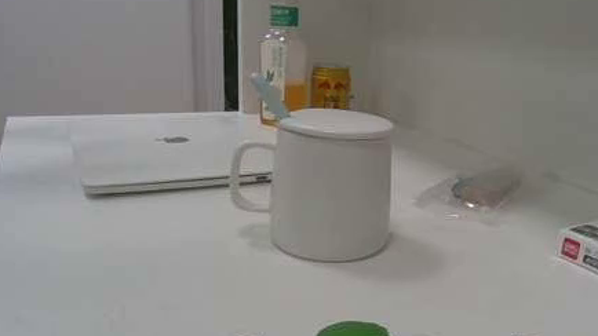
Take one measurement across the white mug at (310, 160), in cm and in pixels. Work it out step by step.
Physical size: about 10.9 cm
Edges: (308, 257), (312, 109)
Apparent size = sqrt((312 - 308)^2 + (257 - 109)^2) = 148 px
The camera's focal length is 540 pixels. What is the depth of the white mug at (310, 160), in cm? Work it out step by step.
Distance = focal length * physical size / apparent size = 540 * 10.9 / 148 = 39.8 cm
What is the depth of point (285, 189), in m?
0.38
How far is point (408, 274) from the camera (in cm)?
37.6
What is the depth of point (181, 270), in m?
0.36
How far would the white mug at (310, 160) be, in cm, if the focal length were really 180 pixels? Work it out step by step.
Distance = focal length * physical size / apparent size = 180 * 10.9 / 148 = 13.3 cm
